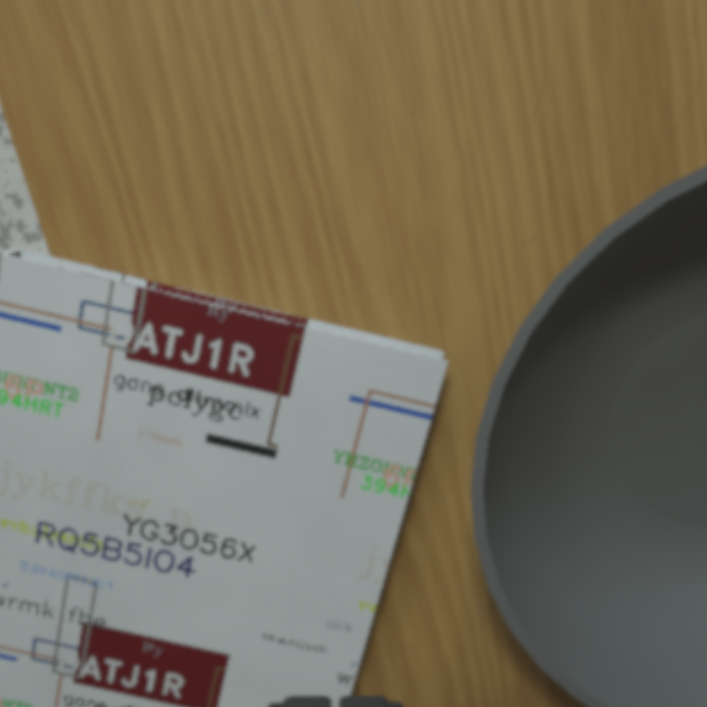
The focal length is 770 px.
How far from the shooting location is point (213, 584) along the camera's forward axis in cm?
22.9

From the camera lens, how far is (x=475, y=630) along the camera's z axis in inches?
9.64

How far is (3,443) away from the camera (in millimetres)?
219

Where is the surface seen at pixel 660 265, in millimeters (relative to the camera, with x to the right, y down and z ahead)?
(79, -22, 202)

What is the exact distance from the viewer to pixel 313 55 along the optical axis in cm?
20.3

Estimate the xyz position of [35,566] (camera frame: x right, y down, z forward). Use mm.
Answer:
(-98, 66, 229)

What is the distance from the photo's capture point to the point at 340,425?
216 mm

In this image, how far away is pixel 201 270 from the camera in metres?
0.217

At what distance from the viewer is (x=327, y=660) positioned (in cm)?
23.6

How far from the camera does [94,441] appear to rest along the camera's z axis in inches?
8.59
